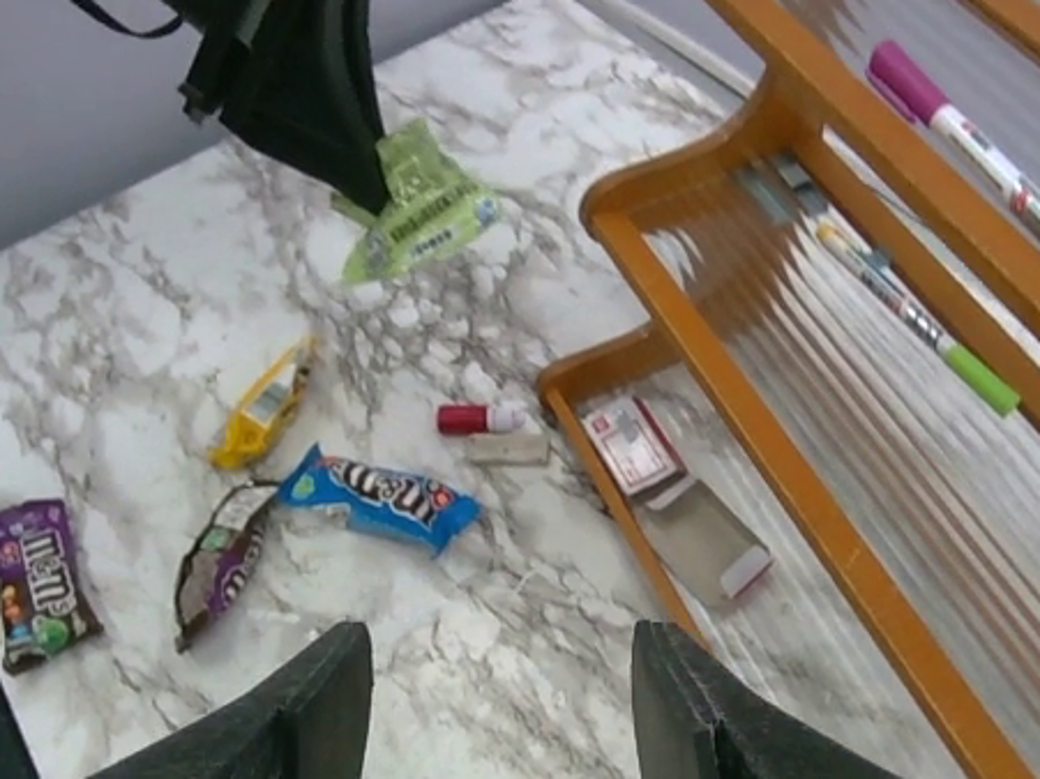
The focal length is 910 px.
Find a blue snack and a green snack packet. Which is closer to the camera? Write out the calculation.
Blue snack: pixel (383, 503), depth ≈ 55.9 cm
Green snack packet: pixel (439, 210), depth ≈ 43.6 cm
Comparison: 43.6 < 55.9
Answer: green snack packet
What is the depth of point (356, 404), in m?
0.65
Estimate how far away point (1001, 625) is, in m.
0.53
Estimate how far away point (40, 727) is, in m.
0.54
